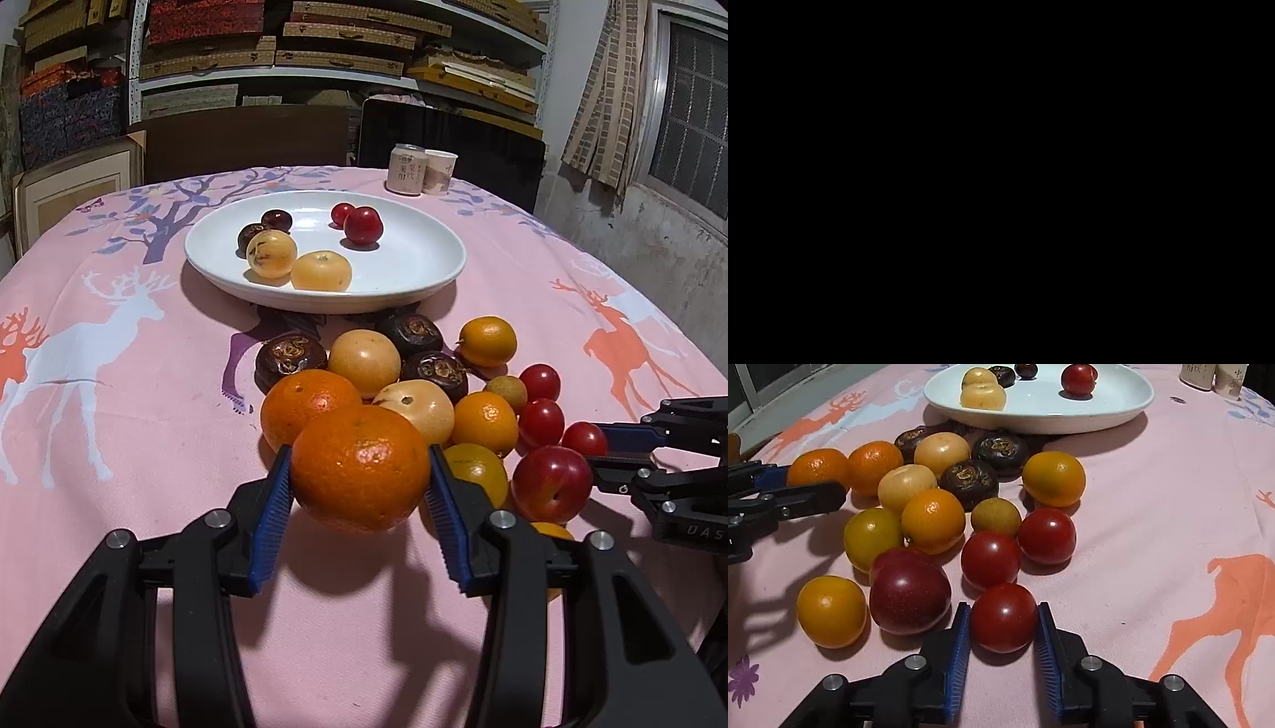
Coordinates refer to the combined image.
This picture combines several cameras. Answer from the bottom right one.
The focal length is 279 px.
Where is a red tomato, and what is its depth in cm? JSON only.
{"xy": [1004, 616], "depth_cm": 10.6}
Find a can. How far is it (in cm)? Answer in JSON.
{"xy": [1200, 364], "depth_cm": 32.3}
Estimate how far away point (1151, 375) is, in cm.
38.1
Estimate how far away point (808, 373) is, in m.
0.933
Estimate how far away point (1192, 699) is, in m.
0.053
